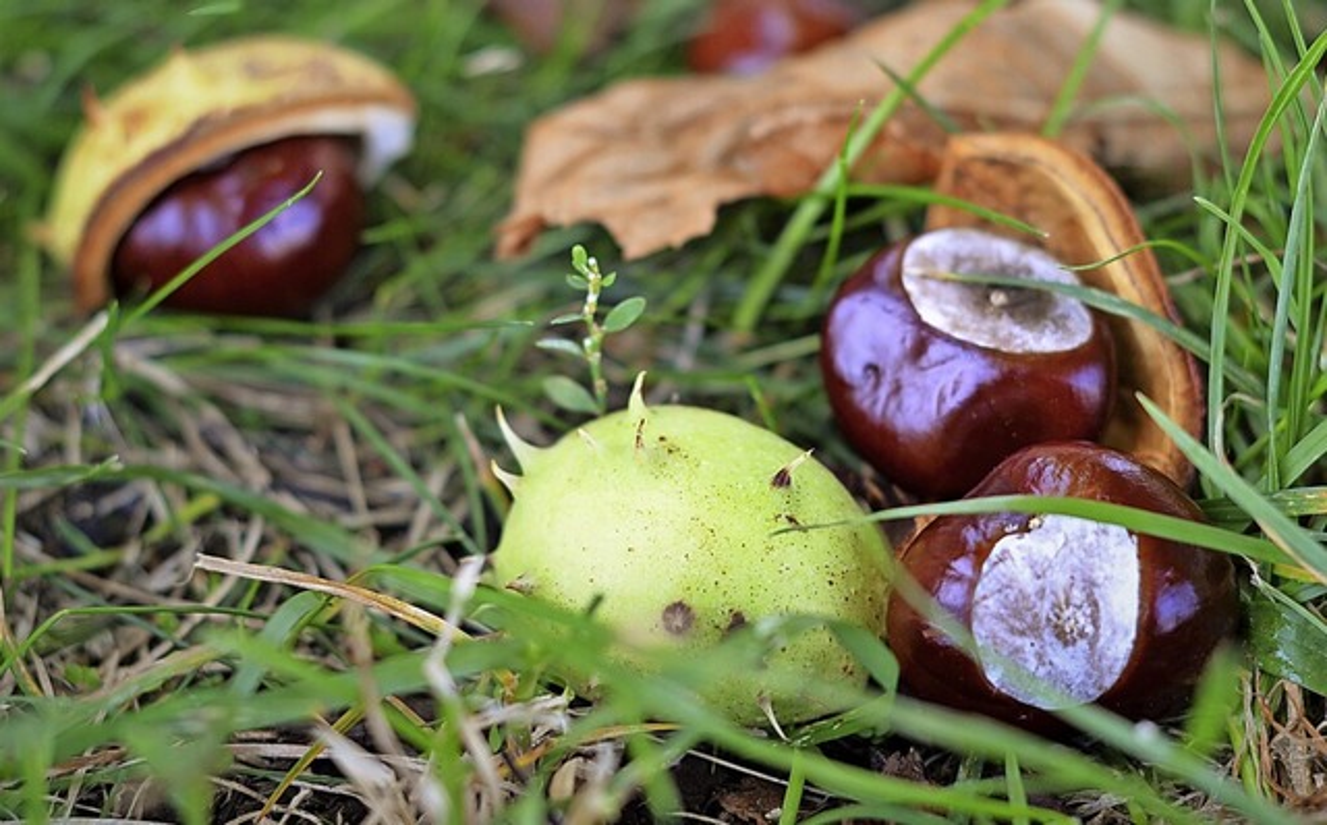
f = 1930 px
[request] how far apart the cracked chestnut shell @ (208, 148) and the surface at (1087, 1)
A. 61.0 cm B. 12.7 cm C. 27.8 cm D. 133.6 cm
[reply] B
[request] Out of the sprout with leaves and the cracked chestnut shell @ (208, 148), which one is the farther away?
A. the cracked chestnut shell B. the sprout with leaves
[reply] A
[request] Which lies at a shorter distance from the camera: the surface at (1041, 365) or the surface at (1087, 1)?
A. the surface at (1041, 365) B. the surface at (1087, 1)
[reply] A
[request] Please report the distance between the lens and the green chestnut husk.
A. 63.2 cm B. 34.4 cm C. 10.2 cm D. 18.7 cm
[reply] D
[request] Taking depth into account, what's the distance between the sprout with leaves @ (589, 338) and the green chestnut husk @ (699, 550)?
A. 0.5 cm B. 1.7 cm C. 3.1 cm D. 0.9 cm
[reply] C
[request] what depth is the surface at (629, 135) at
A. 19.0 cm B. 26.9 cm C. 38.2 cm D. 54.1 cm
[reply] B
[request] Compute the depth of the surface at (198, 222) in camera coordinates.
A. 15.9 cm B. 25.7 cm
[reply] B
